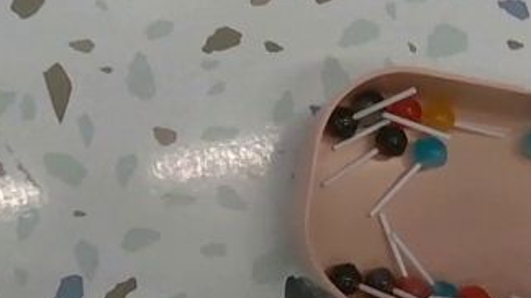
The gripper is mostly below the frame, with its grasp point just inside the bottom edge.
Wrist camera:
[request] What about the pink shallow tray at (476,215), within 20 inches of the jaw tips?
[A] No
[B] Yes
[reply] [B] Yes
